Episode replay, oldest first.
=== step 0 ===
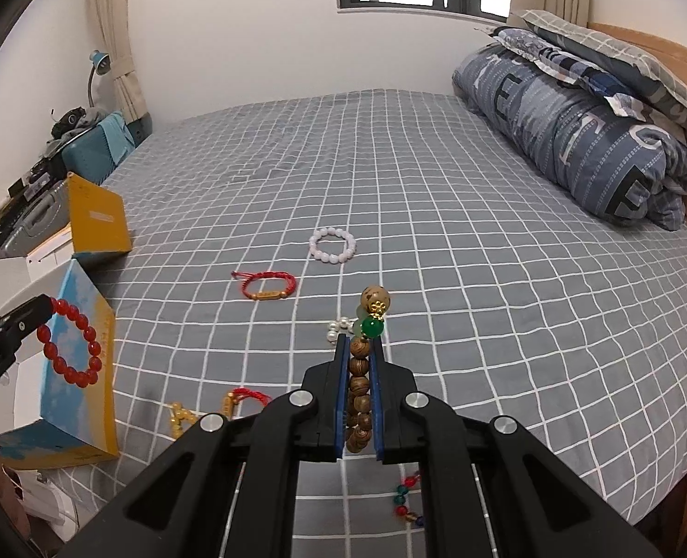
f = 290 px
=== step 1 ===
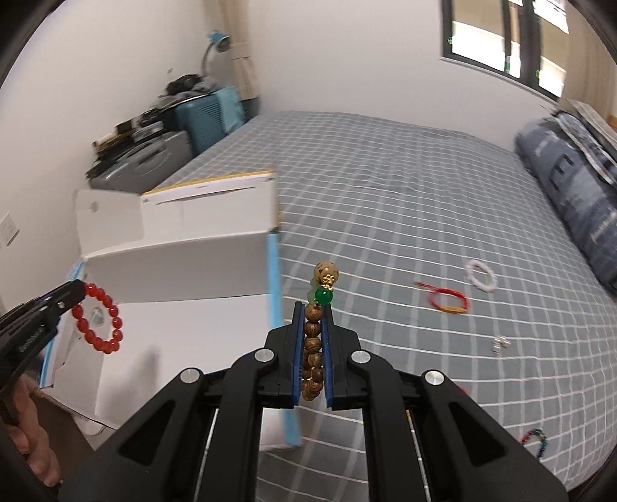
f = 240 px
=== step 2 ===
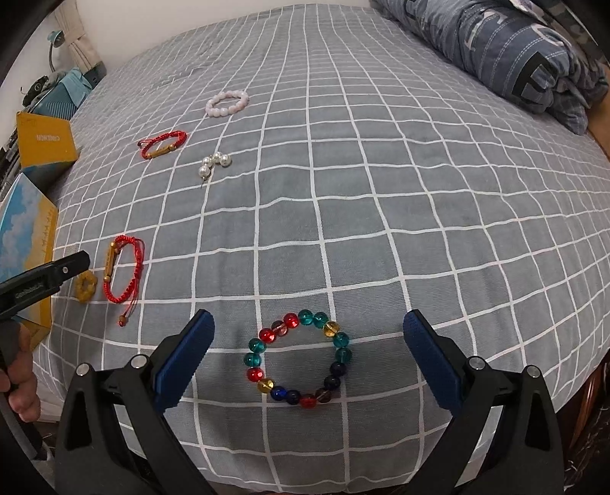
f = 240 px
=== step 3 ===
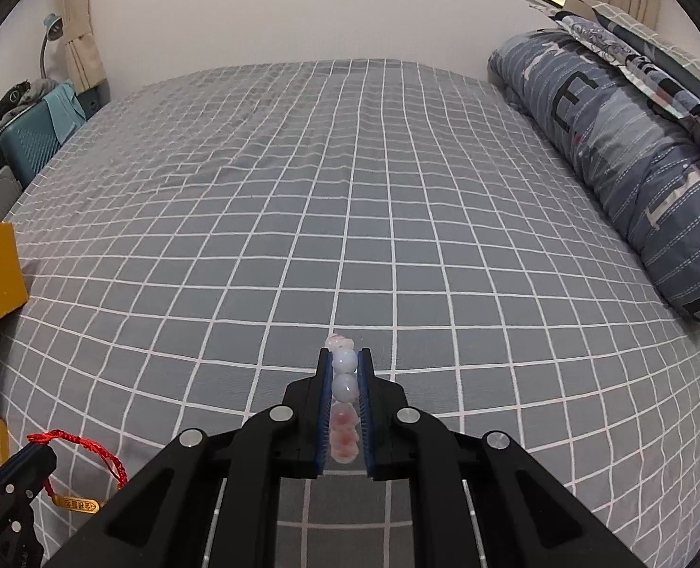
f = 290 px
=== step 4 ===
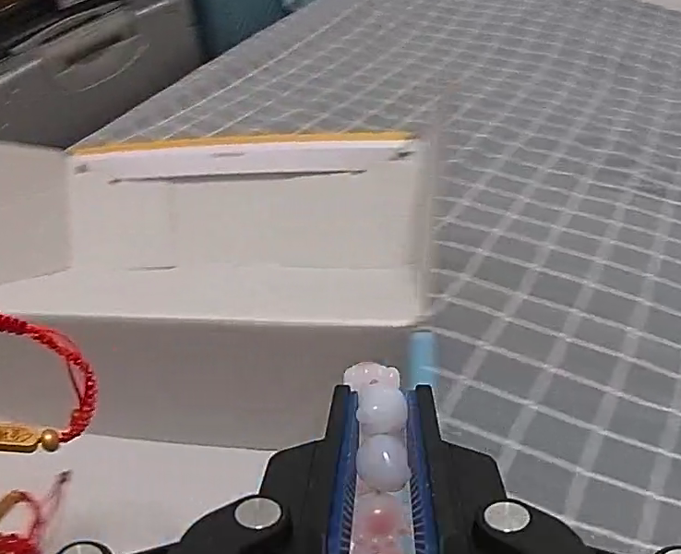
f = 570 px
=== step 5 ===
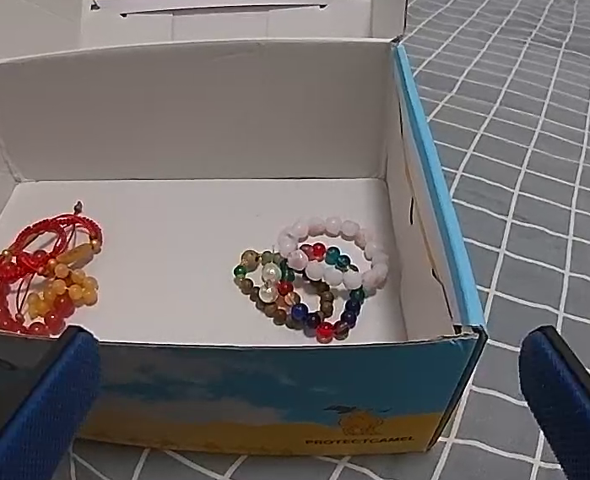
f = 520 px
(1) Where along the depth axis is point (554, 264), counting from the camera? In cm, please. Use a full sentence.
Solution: The z-distance from the camera to point (554, 264) is 34 centimetres.
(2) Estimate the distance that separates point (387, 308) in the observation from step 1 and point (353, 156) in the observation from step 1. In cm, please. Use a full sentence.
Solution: The distance separating point (387, 308) in the observation from step 1 and point (353, 156) in the observation from step 1 is roughly 62 centimetres.
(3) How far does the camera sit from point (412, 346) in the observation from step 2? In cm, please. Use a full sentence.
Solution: The camera depth at point (412, 346) in the observation from step 2 is 10 centimetres.
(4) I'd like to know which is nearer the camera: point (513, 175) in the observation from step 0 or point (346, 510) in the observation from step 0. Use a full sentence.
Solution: Of point (513, 175) in the observation from step 0 and point (346, 510) in the observation from step 0, nearest the camera position is point (346, 510) in the observation from step 0.
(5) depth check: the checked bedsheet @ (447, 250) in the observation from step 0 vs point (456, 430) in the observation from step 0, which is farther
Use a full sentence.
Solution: As for the checked bedsheet @ (447, 250) in the observation from step 0 and point (456, 430) in the observation from step 0, the farther away is the checked bedsheet @ (447, 250) in the observation from step 0.
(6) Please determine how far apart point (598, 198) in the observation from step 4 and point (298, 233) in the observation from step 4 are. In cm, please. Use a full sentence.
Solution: The distance of point (598, 198) in the observation from step 4 from point (298, 233) in the observation from step 4 is about 32 centimetres.
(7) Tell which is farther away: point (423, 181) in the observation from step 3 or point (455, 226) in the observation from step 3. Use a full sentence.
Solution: Of point (423, 181) in the observation from step 3 and point (455, 226) in the observation from step 3, the one with the larger depth is point (423, 181) in the observation from step 3.
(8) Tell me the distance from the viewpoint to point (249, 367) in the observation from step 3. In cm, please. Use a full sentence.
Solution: From the lens, point (249, 367) in the observation from step 3 is about 20 centimetres away.
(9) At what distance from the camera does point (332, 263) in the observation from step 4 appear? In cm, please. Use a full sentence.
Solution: From the lens, point (332, 263) in the observation from step 4 is about 50 centimetres away.
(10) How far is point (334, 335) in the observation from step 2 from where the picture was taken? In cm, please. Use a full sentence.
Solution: Judging by eye, point (334, 335) in the observation from step 2 is 14 centimetres from the camera.
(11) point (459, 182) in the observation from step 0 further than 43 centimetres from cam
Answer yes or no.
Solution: Yes.
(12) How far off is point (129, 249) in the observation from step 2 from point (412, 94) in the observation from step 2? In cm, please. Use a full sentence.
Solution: A straight line from point (412, 94) in the observation from step 2 to point (129, 249) in the observation from step 2 would be 40 centimetres long.
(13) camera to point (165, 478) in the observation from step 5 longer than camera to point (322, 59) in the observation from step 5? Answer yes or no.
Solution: No.
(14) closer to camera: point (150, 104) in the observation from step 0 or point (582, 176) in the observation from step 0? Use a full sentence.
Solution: Of point (150, 104) in the observation from step 0 and point (582, 176) in the observation from step 0, the one in front from the camera's view is point (582, 176) in the observation from step 0.
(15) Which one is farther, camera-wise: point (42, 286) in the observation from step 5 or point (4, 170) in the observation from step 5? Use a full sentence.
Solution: Depth comparison of point (42, 286) in the observation from step 5 and point (4, 170) in the observation from step 5: the farther is point (4, 170) in the observation from step 5.
